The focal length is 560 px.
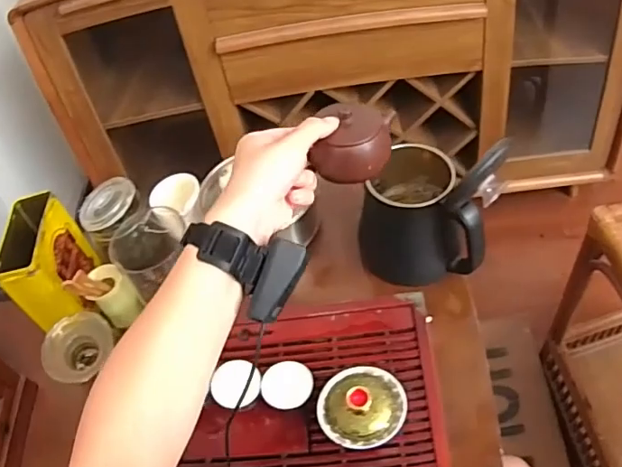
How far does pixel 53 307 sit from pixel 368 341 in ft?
1.324

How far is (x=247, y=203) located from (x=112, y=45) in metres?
1.225

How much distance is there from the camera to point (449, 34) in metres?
1.118

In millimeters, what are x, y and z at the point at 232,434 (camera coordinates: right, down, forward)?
(-86, 213, 562)

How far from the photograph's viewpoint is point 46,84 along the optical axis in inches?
44.19

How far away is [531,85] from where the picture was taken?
181.9cm

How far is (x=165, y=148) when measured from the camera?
160.1 centimetres

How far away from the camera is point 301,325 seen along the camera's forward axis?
64.0 centimetres

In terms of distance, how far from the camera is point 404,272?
2.378 ft

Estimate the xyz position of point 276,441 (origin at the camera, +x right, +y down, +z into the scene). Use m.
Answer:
(-0.038, 0.216, 0.550)

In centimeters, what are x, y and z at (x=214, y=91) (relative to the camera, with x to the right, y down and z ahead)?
(-21.9, -31.7, 120.6)

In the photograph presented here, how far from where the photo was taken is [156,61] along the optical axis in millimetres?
1402

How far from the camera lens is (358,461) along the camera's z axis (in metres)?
0.539

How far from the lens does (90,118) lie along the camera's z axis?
47.90 inches

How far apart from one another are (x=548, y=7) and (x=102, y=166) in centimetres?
143.5
